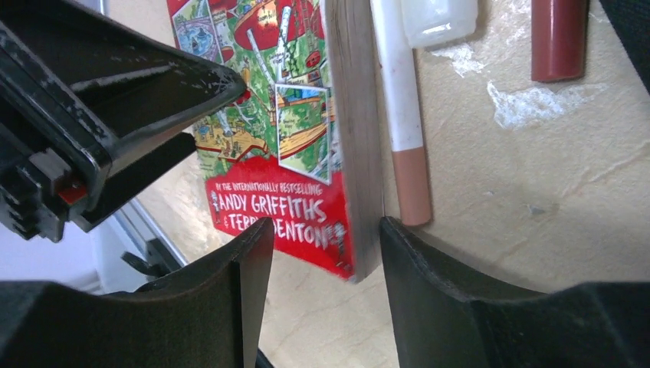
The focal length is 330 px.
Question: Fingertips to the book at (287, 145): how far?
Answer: 40 mm

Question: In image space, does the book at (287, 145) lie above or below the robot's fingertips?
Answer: above

